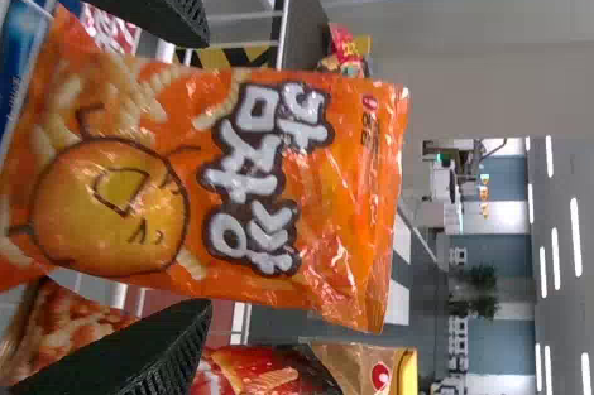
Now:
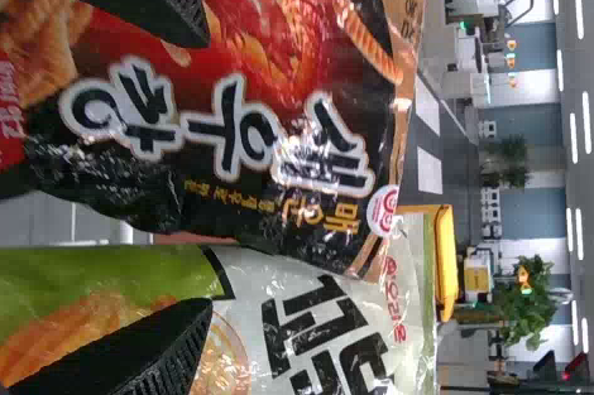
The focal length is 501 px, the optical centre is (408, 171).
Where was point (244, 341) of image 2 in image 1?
out of view
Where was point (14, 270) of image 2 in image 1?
out of view
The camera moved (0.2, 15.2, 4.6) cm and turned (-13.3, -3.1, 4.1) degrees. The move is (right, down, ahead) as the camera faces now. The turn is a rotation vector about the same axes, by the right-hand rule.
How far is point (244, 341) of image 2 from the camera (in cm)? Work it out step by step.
In image 1: out of view, so can't triangulate
Depth ≈ 21.6 cm
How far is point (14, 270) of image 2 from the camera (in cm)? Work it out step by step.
In image 1: out of view, so can't triangulate
Depth ≈ 20.1 cm
